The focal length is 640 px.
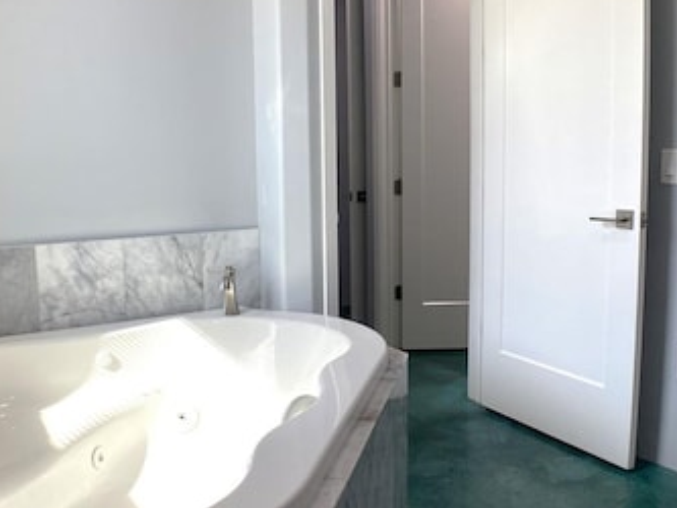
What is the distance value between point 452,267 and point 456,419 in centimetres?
111

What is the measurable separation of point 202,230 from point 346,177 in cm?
172

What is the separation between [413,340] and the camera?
3.52 m

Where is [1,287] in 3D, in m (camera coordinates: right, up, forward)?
(-1.03, -0.10, 1.96)

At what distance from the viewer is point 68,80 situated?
6.65 ft

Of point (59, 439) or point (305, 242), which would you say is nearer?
point (59, 439)

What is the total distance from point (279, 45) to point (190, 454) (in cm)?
133

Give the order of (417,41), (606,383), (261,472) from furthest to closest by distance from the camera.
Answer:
(417,41) > (606,383) > (261,472)

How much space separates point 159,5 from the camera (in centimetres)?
215

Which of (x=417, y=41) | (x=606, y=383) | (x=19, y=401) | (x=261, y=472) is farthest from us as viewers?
(x=417, y=41)

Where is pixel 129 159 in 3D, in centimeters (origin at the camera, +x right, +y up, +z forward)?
(-71, 32, 216)

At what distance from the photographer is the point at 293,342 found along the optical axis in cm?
197

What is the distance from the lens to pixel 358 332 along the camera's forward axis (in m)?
1.88

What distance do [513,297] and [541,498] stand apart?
0.77 metres

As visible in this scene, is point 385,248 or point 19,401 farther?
point 385,248

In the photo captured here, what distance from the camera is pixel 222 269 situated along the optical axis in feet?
7.55

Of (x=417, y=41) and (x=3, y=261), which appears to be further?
(x=417, y=41)

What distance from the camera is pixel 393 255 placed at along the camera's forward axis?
3496 mm

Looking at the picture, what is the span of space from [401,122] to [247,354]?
185 cm

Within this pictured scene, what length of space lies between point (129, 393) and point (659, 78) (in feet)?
6.39

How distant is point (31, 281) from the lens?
2.00 metres

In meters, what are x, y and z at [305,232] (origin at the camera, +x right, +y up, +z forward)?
(-0.11, 0.08, 2.23)

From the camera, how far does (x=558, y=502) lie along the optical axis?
1958 millimetres
